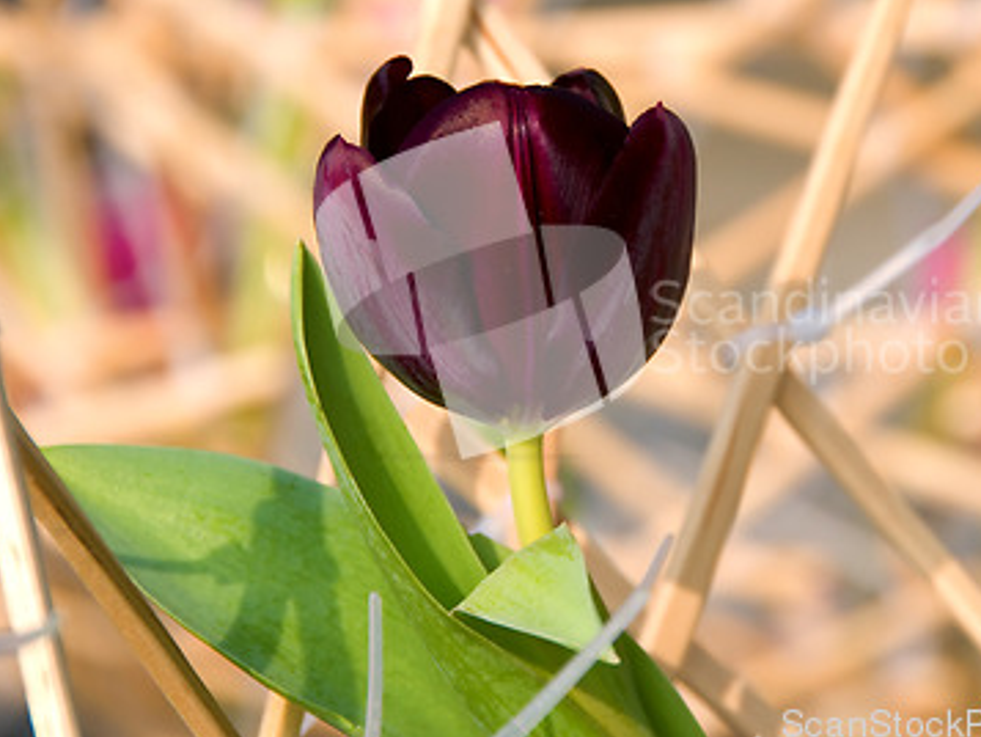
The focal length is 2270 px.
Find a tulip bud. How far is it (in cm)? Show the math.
Pixel: (506, 243)
Endpoints: (317, 182), (682, 295)
Size in pixels = sqrt((682 - 317)**2 + (295 - 182)**2) = 382 px
Actual size ~ 5.8 cm
Depth = focal length * actual size / size in pixels = 2270 * 5.8 / 382 = 34.5 cm
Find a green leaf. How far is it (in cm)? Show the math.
Pixel: (377, 449)
Endpoints: (295, 262), (454, 603)
Size in pixels = sqrt((454 - 295)**2 + (603 - 262)**2) = 376 px
Actual size ~ 6.1 cm
Depth = focal length * actual size / size in pixels = 2270 * 6.1 / 376 = 36.8 cm
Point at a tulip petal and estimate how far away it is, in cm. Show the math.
Pixel: (652, 215)
Endpoints: (652, 108), (655, 350)
Size in pixels = sqrt((655 - 652)**2 + (350 - 108)**2) = 242 px
Actual size ~ 3.7 cm
Depth = focal length * actual size / size in pixels = 2270 * 3.7 / 242 = 34.7 cm
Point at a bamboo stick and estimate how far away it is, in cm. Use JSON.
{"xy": [787, 279], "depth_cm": 45.0}
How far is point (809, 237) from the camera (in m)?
0.45
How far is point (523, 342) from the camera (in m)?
0.34
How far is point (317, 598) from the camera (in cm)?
37.2
